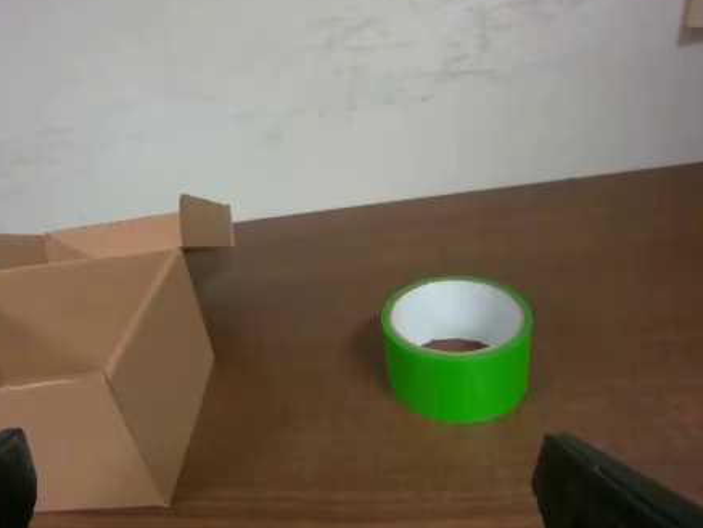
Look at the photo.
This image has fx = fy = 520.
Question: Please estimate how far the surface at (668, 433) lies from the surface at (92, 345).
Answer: 38.4cm

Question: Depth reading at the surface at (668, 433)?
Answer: 30.3cm

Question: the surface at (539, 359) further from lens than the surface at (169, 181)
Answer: No

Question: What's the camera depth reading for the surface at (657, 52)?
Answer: 55.7cm

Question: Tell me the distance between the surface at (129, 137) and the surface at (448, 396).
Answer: 46.6cm

